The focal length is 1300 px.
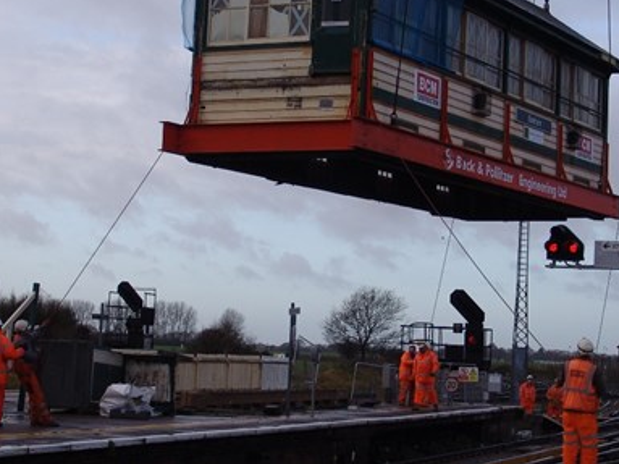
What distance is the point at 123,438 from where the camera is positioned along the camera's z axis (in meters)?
15.4

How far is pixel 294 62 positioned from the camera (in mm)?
19860

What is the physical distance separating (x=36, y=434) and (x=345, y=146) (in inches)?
234

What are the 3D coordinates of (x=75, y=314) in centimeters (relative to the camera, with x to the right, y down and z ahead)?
(-1049, 368, 5857)

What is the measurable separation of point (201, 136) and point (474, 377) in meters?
14.1

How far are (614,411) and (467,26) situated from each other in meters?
25.9

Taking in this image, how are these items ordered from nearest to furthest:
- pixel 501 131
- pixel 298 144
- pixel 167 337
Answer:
pixel 298 144, pixel 501 131, pixel 167 337

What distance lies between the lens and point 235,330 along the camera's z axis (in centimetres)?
6018

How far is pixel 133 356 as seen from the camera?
21.9 m

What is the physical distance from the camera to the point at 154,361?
21.9 metres

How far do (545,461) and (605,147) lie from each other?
27.9 ft

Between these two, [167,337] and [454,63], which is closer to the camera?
[454,63]

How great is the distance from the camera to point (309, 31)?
19.8m

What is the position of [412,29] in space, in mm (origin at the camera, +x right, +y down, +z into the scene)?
(1614, -3152, 20249)

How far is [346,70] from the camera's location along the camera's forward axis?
19.3m

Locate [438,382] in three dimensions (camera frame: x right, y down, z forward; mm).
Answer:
(3152, 3660, 31852)

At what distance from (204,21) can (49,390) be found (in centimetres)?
638

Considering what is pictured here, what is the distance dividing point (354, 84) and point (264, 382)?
38.9 feet

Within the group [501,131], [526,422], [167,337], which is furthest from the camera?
[167,337]

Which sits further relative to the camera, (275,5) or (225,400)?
(225,400)

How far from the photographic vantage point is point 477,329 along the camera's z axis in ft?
111

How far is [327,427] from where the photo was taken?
2000cm

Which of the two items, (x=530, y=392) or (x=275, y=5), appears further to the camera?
(x=530, y=392)
